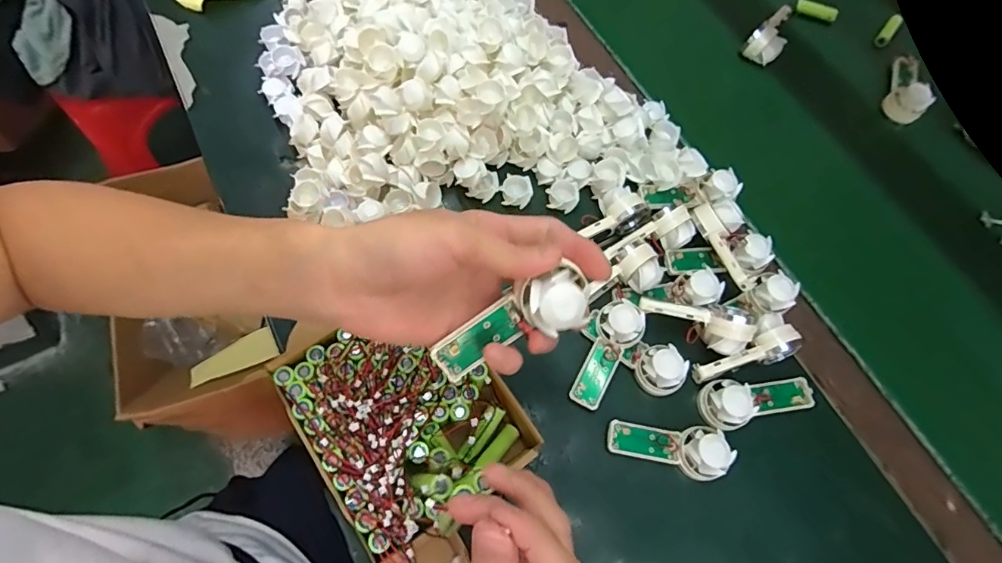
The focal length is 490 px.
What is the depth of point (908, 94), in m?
0.533
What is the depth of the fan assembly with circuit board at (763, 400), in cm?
39.8
